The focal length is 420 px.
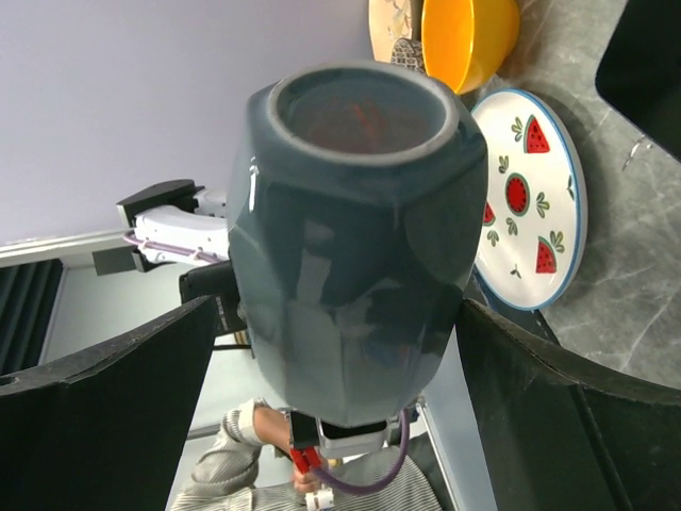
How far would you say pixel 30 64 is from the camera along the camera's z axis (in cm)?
67.1

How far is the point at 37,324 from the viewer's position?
308.9 centimetres

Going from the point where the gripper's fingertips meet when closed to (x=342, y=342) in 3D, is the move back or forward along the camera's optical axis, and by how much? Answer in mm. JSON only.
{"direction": "back", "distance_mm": 31}

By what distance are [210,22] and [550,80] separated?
56.7 centimetres

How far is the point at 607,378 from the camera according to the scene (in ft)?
0.251

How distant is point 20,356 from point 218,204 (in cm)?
318.4

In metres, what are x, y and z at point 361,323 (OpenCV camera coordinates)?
(0.003, 0.019, 0.112)

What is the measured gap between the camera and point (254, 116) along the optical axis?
100 mm

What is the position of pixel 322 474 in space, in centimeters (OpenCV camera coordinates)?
(-1.7, 15.0, 28.2)

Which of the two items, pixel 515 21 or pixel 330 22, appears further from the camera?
pixel 330 22

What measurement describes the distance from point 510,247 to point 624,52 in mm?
255

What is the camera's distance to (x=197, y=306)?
0.428 feet

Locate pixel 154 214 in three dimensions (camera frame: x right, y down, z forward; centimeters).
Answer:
(-23.4, -4.7, 50.4)

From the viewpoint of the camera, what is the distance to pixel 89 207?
0.886 m

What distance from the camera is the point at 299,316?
4.49 inches

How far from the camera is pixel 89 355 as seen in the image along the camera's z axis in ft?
0.295

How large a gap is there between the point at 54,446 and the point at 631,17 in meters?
0.240

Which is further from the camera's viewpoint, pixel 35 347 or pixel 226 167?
pixel 35 347

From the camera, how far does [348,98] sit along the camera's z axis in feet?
0.360

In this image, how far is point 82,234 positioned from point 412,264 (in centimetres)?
103.7

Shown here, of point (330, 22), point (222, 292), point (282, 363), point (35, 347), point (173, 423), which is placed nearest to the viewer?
point (173, 423)

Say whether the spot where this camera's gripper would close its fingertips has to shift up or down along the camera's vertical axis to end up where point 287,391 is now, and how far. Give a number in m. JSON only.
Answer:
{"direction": "down", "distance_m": 0.031}

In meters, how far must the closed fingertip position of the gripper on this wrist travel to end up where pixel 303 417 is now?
0.146

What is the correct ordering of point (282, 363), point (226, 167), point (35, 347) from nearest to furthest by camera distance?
point (282, 363)
point (226, 167)
point (35, 347)

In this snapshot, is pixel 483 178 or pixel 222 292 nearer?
pixel 483 178

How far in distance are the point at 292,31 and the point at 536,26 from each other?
19.03 inches

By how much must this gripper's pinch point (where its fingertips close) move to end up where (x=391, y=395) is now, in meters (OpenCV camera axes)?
(0.020, 0.030, -0.007)
